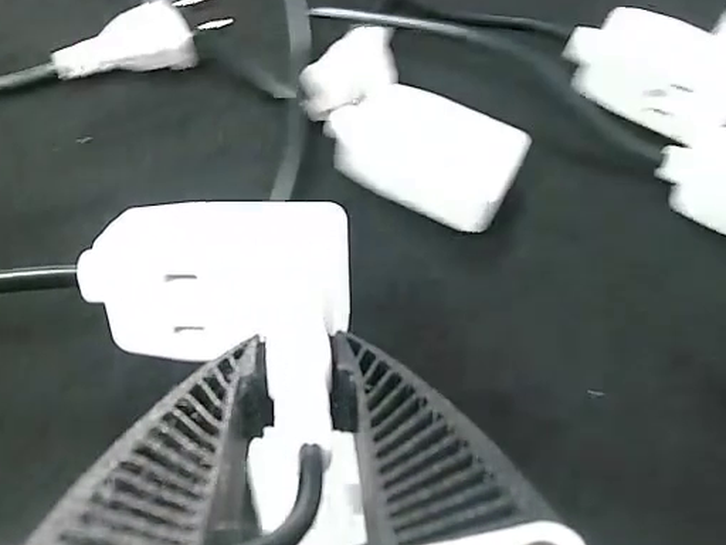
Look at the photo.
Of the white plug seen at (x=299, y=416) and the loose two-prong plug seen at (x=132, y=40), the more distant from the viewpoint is the loose two-prong plug.
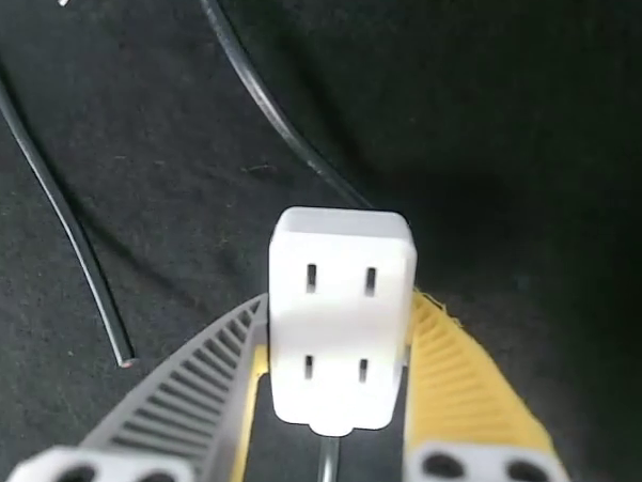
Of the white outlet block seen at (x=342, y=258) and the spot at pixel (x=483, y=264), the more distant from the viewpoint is the spot at pixel (x=483, y=264).
